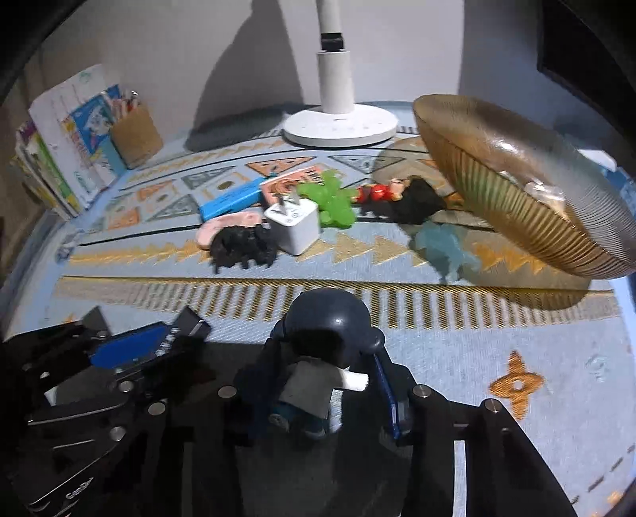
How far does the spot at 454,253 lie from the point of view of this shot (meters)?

0.134

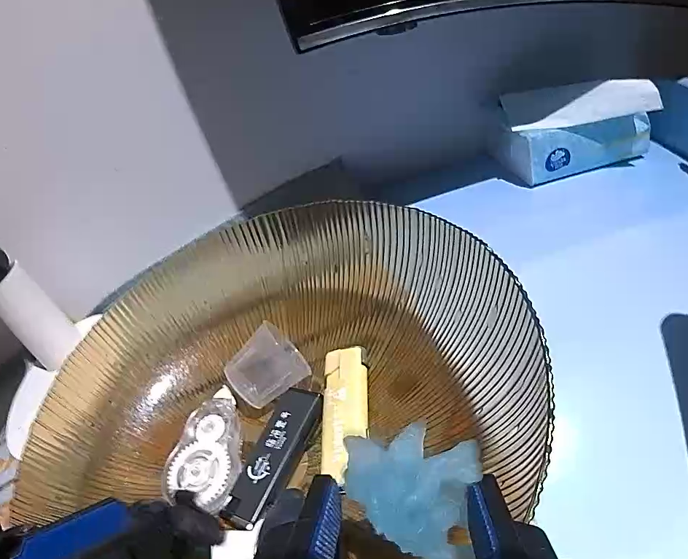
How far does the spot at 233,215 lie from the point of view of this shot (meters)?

0.406

